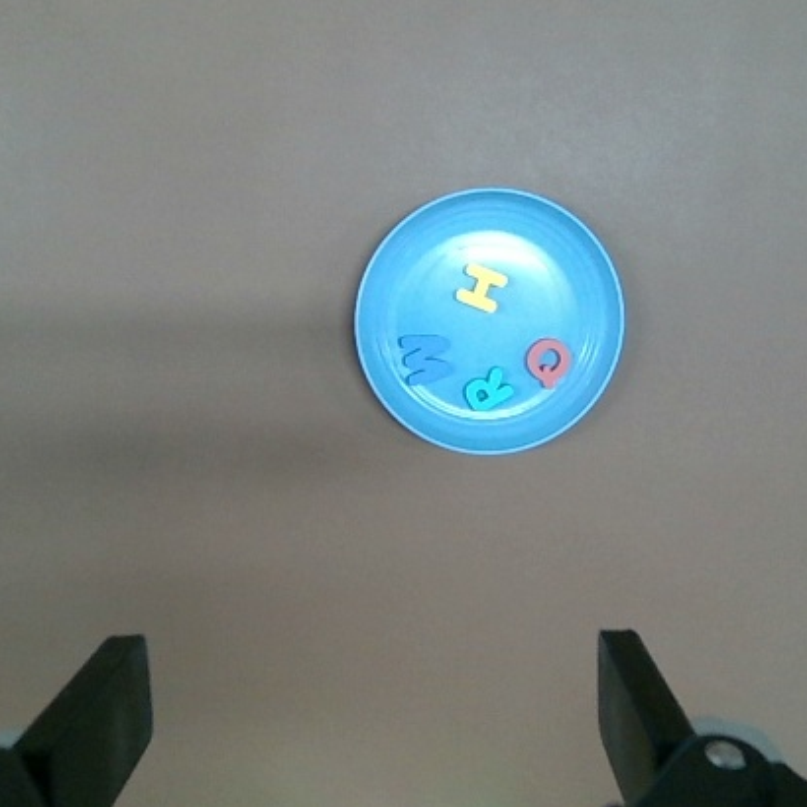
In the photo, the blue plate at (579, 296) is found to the right of the gripper.
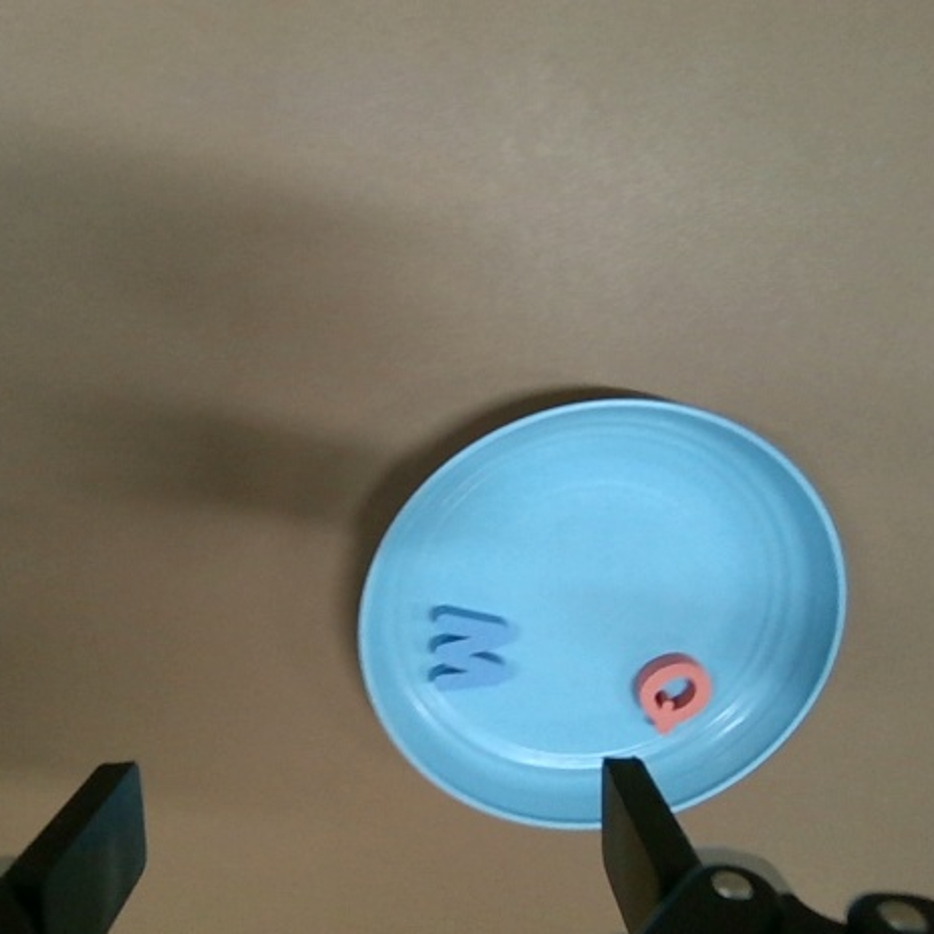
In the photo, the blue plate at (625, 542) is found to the right of the gripper.
